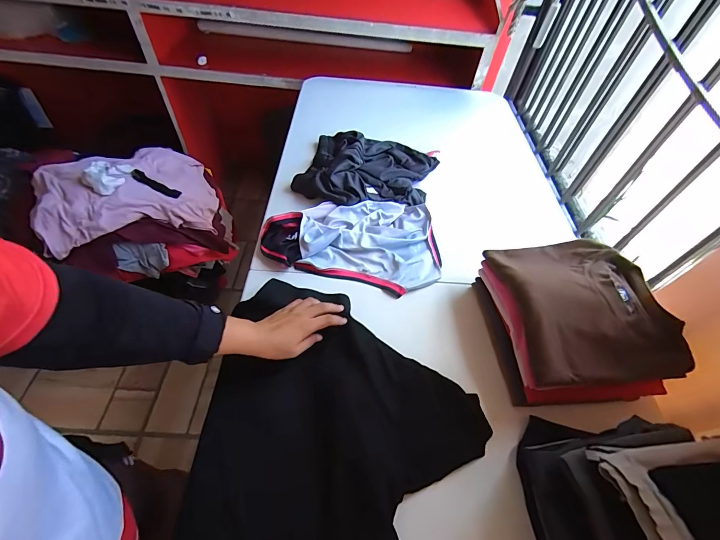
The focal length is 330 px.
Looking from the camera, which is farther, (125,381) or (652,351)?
(125,381)

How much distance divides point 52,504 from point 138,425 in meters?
1.147

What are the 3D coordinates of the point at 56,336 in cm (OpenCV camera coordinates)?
(-26.4, 5.8, 29.0)

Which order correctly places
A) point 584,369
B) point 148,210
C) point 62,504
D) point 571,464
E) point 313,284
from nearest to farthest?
point 62,504
point 571,464
point 584,369
point 313,284
point 148,210

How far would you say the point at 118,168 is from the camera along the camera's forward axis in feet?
3.329

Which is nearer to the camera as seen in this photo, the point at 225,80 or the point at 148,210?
the point at 148,210

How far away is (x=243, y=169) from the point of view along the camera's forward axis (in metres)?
1.890

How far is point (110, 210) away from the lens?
3.070 feet

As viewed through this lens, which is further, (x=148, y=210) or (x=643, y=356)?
(x=148, y=210)

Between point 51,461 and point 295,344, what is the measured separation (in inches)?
12.21

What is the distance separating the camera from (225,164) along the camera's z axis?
182.9 cm

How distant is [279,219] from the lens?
72.9 cm

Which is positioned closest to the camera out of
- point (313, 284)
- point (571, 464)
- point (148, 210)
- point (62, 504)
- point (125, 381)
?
point (62, 504)

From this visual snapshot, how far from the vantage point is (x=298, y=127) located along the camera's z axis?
1.338m

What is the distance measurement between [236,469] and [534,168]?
4.404 feet

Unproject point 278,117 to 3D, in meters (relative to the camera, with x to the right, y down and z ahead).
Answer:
(-0.372, -0.694, 1.521)

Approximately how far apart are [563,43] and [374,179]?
0.779 m

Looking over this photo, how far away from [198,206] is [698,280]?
1.197 m

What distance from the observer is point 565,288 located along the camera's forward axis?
561 millimetres

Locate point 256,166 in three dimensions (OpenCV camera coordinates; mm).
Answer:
(-579, -579, 1880)

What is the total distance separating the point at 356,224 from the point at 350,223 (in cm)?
1.4

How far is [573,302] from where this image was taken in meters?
0.545

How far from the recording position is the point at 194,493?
50.1 cm
